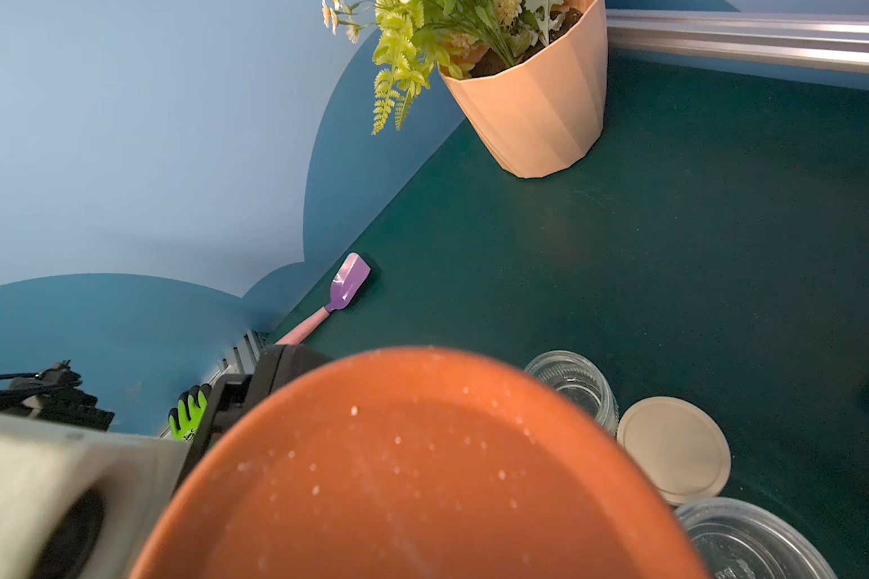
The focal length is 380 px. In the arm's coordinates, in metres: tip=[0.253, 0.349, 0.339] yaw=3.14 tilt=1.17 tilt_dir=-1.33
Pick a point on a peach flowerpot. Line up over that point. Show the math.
Peach flowerpot: at (534, 110)
Going straight down, the gripper lands at: (594, 566)
Offset right in the picture ~ 0.062 m, after correcting for the viewing angle (in raw pixels, the point is left of the landing spot)
Offset up in the picture ~ 0.395 m
Picture right, in the arm's axes = (cos(yaw), sin(yaw)) = (cos(3.14), sin(3.14)) = (-1.000, 0.002)
Picture up, in the arm's axes = (-sin(yaw), cos(yaw)) = (-0.002, -1.000)
Move = offset right * picture right + offset up * picture up = 0.062 * (-1.000, 0.002) + 0.395 * (-0.002, -1.000) = (-0.063, -0.395) m
Goal = tip + move = (0.253, 0.349) + (-0.063, -0.395) = (0.190, -0.046) m
Distance to move = sqrt((-0.063)**2 + (-0.395)**2) = 0.400 m
Lined up to begin with (within 0.02 m)? 0.400 >= 0.02, so no
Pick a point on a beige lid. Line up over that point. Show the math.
Beige lid: at (672, 438)
Going straight down, the gripper lands at: (594, 566)
Offset right in the picture ~ 0.088 m
Offset up in the picture ~ 0.083 m
Picture right, in the arm's axes = (cos(yaw), sin(yaw)) = (cos(3.14), sin(3.14)) = (-1.000, 0.002)
Picture up, in the arm's axes = (-sin(yaw), cos(yaw)) = (-0.002, -1.000)
Move = offset right * picture right + offset up * picture up = 0.088 * (-1.000, 0.002) + 0.083 * (-0.002, -1.000) = (-0.088, -0.083) m
Goal = tip + move = (0.253, 0.349) + (-0.088, -0.083) = (0.165, 0.266) m
Distance to move = sqrt((-0.088)**2 + (-0.083)**2) = 0.121 m
Lined up to begin with (within 0.02 m)? 0.121 >= 0.02, so no
